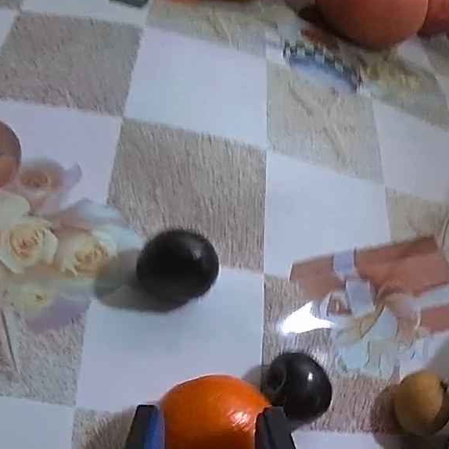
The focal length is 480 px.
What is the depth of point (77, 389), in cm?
15.9
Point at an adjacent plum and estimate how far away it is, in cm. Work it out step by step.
Pixel: (298, 384)
Endpoints: (272, 360), (324, 412)
Span in pixels = sqrt((324 - 272)^2 + (412 - 360)^2) = 74 px
True span: about 2.7 cm
Depth = focal length * true span / span in pixels = 480 * 2.7 / 74 = 17.5 cm
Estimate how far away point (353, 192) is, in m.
0.22
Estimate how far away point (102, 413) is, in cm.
15.9
